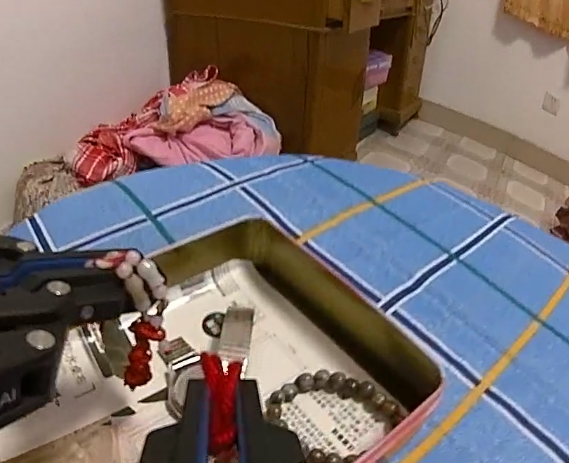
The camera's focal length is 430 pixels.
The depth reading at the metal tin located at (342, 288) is 22 cm.
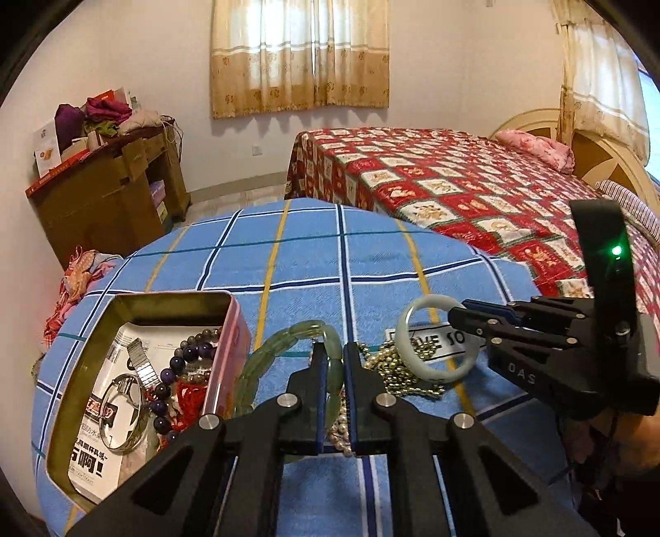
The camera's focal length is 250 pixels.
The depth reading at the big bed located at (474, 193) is 46 cm.
